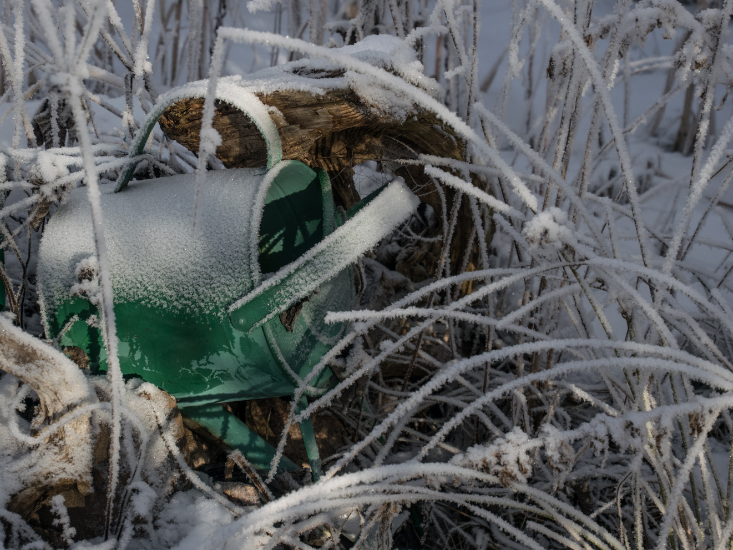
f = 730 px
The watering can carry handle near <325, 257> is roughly 3.2 cm across.
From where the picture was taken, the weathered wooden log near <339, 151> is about 88.3 cm away.
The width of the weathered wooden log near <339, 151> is 12.5 cm.
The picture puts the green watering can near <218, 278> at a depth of 69.5 cm.
